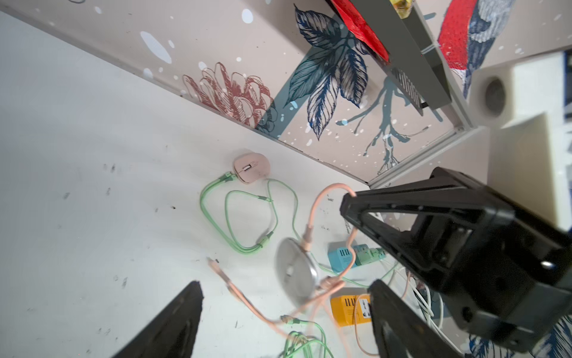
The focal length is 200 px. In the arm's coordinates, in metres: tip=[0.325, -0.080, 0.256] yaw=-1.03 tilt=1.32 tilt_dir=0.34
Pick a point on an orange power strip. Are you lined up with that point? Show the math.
Orange power strip: at (342, 303)
Spot straight below the gripper: (153, 347)
Gap right in the image: about 0.319 m
Gap up in the image: about 0.085 m
Image right, in the arm's axes = (cos(yaw), sin(yaw)) = (cos(-1.03), sin(-1.03)) = (0.515, -0.857)
Image up, in the arm's axes = (-sin(yaw), cos(yaw)) = (0.857, 0.515)
Move = gap right * image right + gap up * image up = 0.319 * (0.515, -0.857) + 0.085 * (0.857, 0.515) = (0.237, -0.230) m
Goal = tip + move = (0.325, -0.080) + (0.237, -0.230) = (0.562, -0.310) m
Distance to move = sqrt(0.237^2 + (-0.230)^2) = 0.330 m
Lined up (within 0.02 m)? 0.330 >= 0.02, so no
